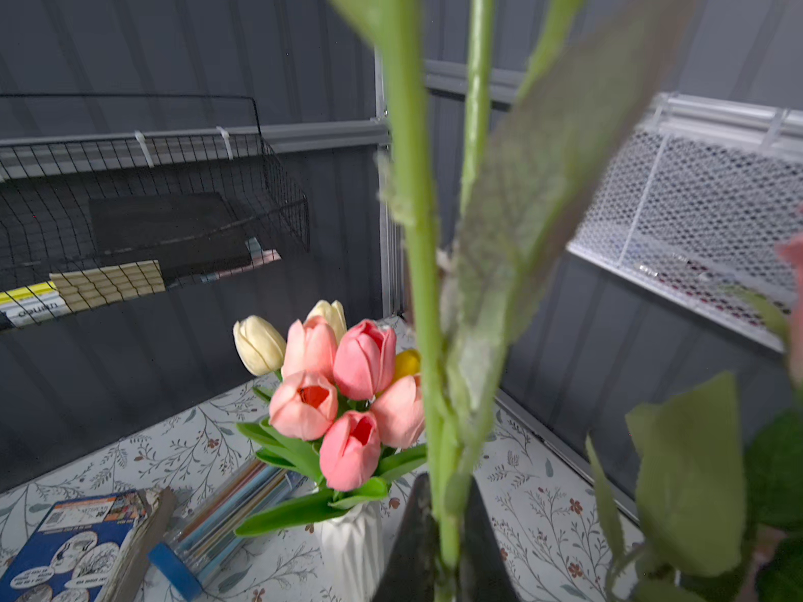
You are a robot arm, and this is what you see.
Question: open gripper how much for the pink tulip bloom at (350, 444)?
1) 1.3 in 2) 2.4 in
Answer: 1

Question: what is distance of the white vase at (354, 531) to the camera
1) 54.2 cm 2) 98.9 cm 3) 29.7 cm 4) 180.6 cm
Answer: 3

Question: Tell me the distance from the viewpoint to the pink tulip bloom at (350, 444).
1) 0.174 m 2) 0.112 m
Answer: 1

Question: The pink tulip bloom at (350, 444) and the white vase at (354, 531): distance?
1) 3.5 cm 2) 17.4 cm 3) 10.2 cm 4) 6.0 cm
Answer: 2

